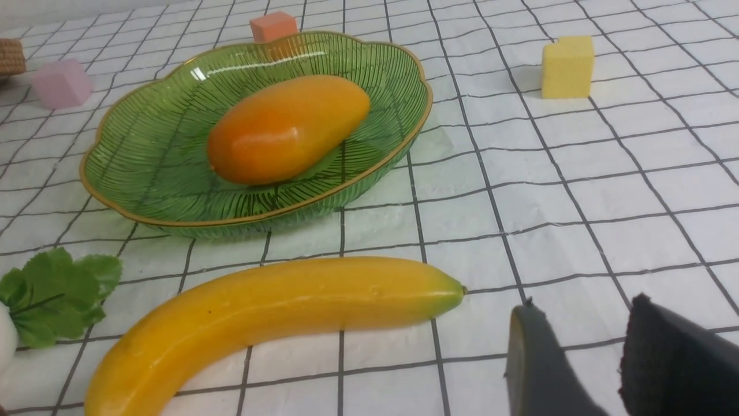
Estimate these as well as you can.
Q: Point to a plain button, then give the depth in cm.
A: The camera can't see the plain button from here.
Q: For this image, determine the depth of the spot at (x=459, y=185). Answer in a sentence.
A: The photo places the spot at (x=459, y=185) at a depth of 34.8 centimeters.
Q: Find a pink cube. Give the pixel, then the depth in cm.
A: (x=60, y=82), 50.0 centimeters
